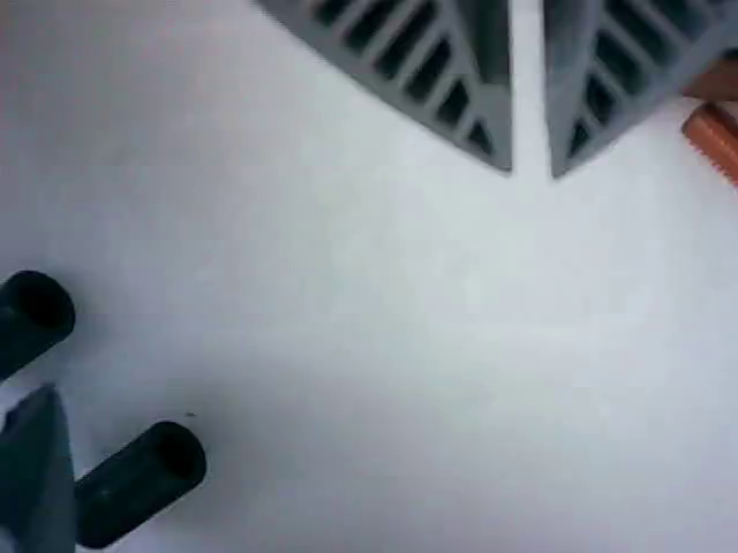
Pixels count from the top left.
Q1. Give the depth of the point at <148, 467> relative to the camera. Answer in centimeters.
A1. 18.6

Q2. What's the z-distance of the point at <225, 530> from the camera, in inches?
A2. 7.6

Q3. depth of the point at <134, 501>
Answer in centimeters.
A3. 18.4

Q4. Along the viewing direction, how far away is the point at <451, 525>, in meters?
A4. 0.195

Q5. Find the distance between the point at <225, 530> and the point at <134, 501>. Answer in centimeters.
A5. 3.4

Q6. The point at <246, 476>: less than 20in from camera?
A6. yes

